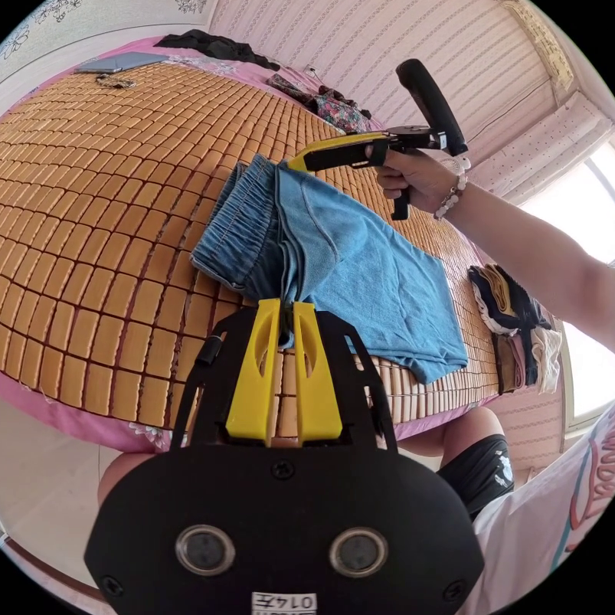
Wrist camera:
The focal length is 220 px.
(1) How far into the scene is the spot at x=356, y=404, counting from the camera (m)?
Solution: 0.070 metres
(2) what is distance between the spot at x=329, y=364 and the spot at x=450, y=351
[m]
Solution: 0.407 metres
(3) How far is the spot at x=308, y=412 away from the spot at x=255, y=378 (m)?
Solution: 0.023 metres
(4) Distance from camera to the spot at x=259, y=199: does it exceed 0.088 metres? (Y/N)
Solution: Y
